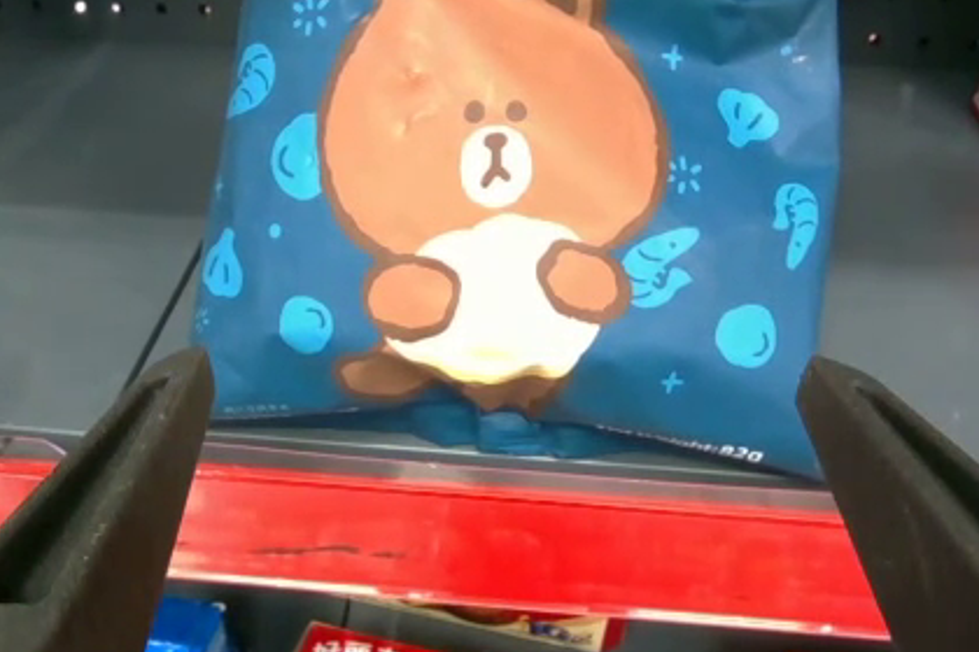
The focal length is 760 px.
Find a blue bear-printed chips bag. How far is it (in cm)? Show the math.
Pixel: (516, 243)
Edges: (221, 183), (828, 227)
Size in pixels = √((828 − 221)² + (227 − 183)²) = 609 px
Real size ≈ 16.3 cm
Depth = focal length × real size / size in pixels = 760 × 16.3 / 609 = 20.3 cm
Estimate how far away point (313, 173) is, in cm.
19.2
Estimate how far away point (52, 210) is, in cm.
32.9
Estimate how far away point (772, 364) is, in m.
0.200
